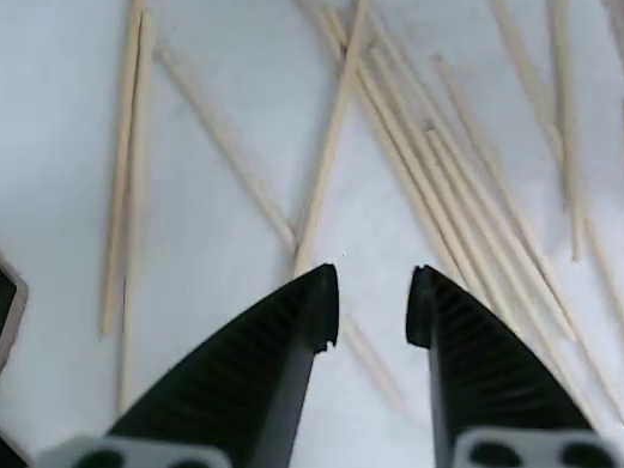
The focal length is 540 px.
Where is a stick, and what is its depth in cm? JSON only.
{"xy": [189, 91], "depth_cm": 24.3}
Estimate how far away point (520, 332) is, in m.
0.26
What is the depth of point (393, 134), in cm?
25.2
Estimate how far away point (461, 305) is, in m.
0.12
